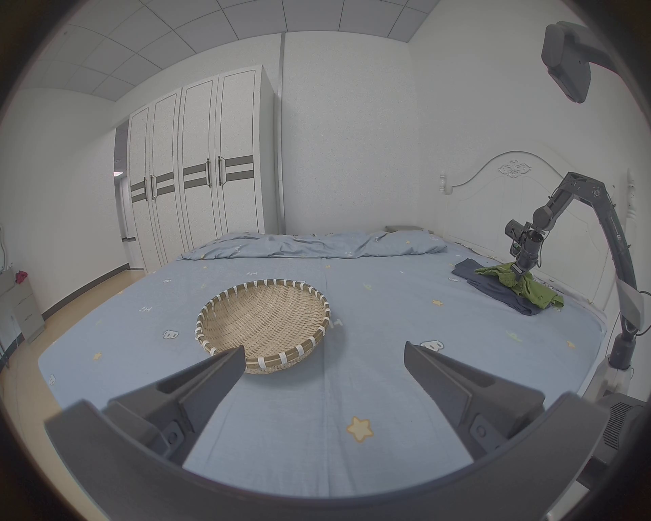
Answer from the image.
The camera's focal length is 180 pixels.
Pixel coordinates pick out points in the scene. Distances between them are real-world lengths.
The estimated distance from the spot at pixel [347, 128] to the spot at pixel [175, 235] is 78.9in.
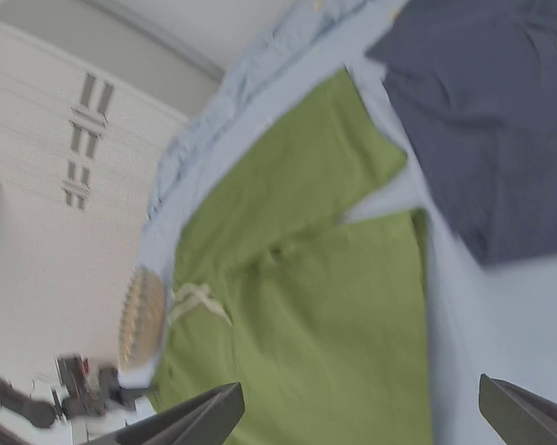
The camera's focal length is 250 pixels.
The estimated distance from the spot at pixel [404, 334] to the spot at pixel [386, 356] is 0.8in.
